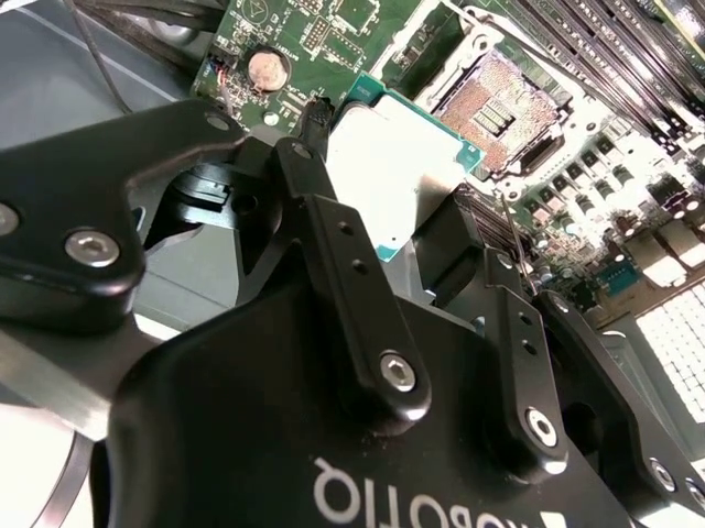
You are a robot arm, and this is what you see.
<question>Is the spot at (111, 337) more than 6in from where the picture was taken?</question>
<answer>no</answer>
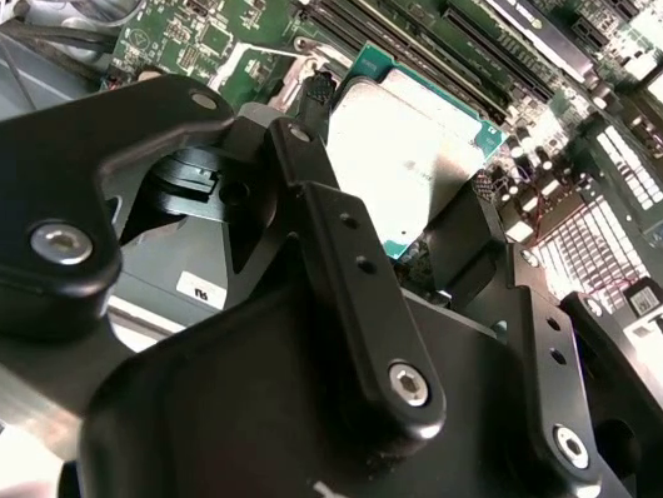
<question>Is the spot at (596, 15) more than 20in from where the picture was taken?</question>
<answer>no</answer>
